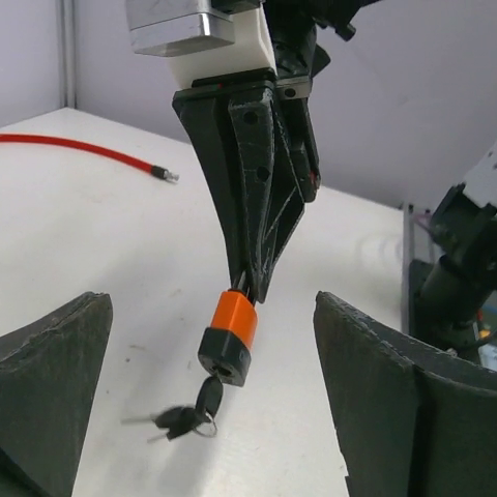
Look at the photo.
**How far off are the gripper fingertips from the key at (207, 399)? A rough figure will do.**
9cm

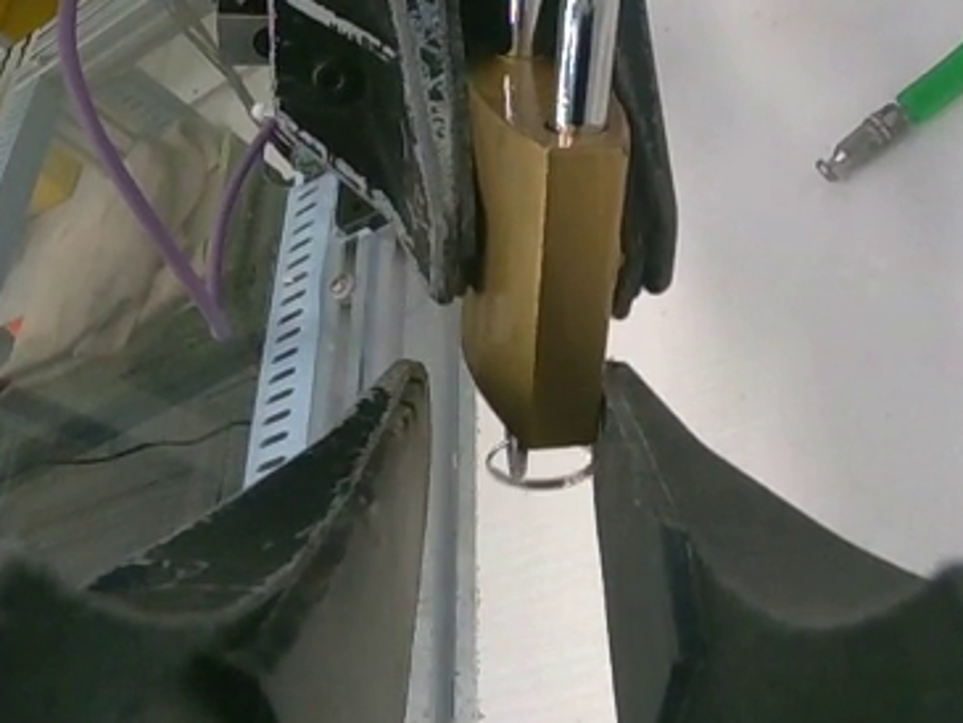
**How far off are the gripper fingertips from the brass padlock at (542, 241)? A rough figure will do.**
4cm

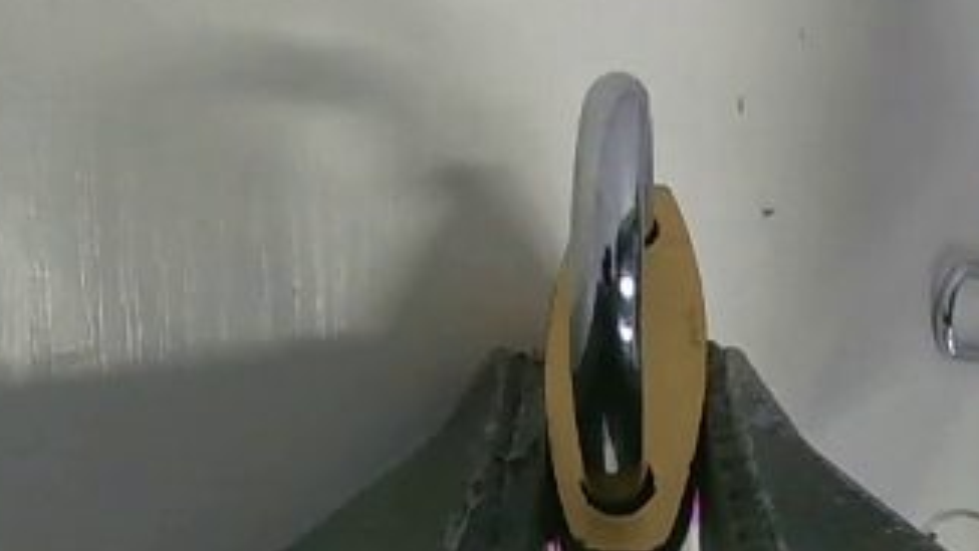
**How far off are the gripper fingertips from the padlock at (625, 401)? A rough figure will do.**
4cm

